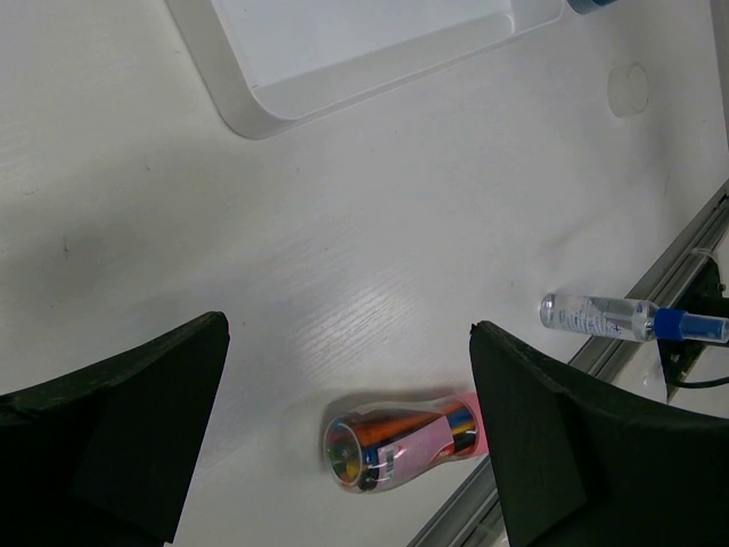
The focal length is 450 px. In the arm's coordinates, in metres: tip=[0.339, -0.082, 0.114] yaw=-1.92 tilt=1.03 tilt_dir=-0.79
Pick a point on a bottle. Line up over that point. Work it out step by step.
Bottle: at (611, 318)
Where the gripper would land: (239, 310)
Offset right in the image ~ 0.274 m
Offset up in the image ~ -0.013 m
Image right, in the arm's axes = (cos(yaw), sin(yaw)) = (cos(-1.92), sin(-1.92)) = (-0.342, -0.940)
Image up, in the arm's axes = (-sin(yaw), cos(yaw)) = (0.940, -0.342)
Move = offset right * image right + offset up * image up = 0.274 * (-0.342, -0.940) + (-0.013) * (0.940, -0.342) = (-0.106, -0.253) m
Goal = tip + move = (0.339, -0.082) + (-0.106, -0.253) = (0.233, -0.335) m
Distance to move = sqrt((-0.106)**2 + (-0.253)**2) = 0.274 m
Already lined up (within 0.02 m)? 0.274 >= 0.02, so no
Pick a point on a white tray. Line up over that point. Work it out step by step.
White tray: at (281, 63)
Where the gripper would land: (239, 310)
Offset right in the image ~ 0.019 m
Offset up in the image ~ 0.134 m
Image right, in the arm's axes = (cos(yaw), sin(yaw)) = (cos(-1.92), sin(-1.92)) = (-0.342, -0.940)
Image up, in the arm's axes = (-sin(yaw), cos(yaw)) = (0.940, -0.342)
Move = offset right * image right + offset up * image up = 0.019 * (-0.342, -0.940) + 0.134 * (0.940, -0.342) = (0.119, -0.064) m
Goal = tip + move = (0.339, -0.082) + (0.119, -0.064) = (0.458, -0.146) m
Distance to move = sqrt(0.119**2 + (-0.064)**2) = 0.135 m
Already lined up (within 0.02 m)? 0.135 >= 0.02, so no
